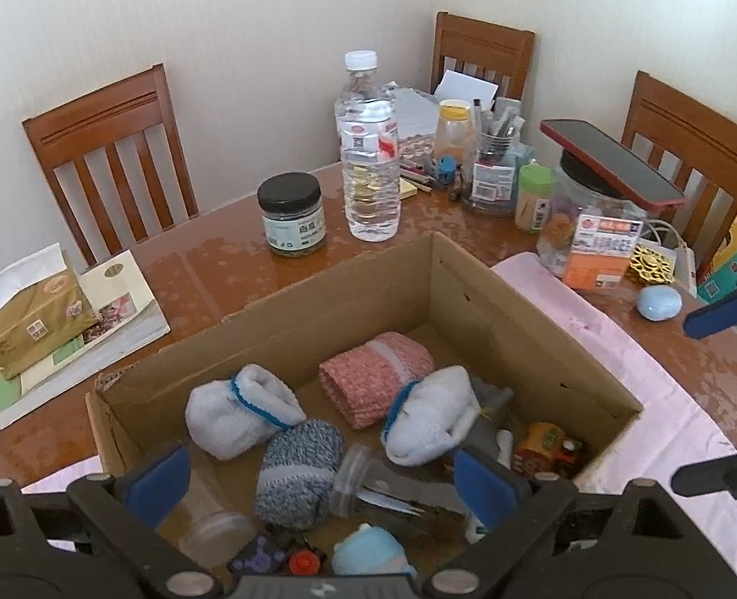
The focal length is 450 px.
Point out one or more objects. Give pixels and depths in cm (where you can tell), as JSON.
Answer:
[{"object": "tissue pack", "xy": [30, 319], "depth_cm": 35.8}, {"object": "open cardboard box", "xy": [359, 293], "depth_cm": 35.7}, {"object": "water bottle", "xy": [369, 167]}, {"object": "blue band", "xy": [257, 409]}, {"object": "pink sock", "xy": [377, 372], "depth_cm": 34.7}, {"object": "dark-lidded jar", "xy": [291, 214], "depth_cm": 47.8}]

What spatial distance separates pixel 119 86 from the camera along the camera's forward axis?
0.90m

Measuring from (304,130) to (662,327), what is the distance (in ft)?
3.87

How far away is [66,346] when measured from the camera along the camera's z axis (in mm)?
396

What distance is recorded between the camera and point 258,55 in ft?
3.63

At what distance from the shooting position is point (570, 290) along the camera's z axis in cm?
44.5

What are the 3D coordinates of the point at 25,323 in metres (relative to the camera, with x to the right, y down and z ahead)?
(-0.342, 0.016, 0.355)

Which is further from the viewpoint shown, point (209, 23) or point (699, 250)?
point (209, 23)

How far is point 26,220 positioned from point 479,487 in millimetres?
1285

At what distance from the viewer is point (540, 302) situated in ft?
1.47

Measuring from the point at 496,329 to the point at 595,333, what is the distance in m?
0.15

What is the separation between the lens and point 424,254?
0.37 metres

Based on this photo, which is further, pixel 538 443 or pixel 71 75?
pixel 71 75

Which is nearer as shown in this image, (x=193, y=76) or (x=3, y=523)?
(x=3, y=523)

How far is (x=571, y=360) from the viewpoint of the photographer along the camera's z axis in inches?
10.81

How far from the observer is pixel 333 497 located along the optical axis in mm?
268

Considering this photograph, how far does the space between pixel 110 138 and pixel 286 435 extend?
1.00 m

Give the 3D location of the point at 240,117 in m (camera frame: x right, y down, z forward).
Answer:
(-0.354, -0.532, 1.184)
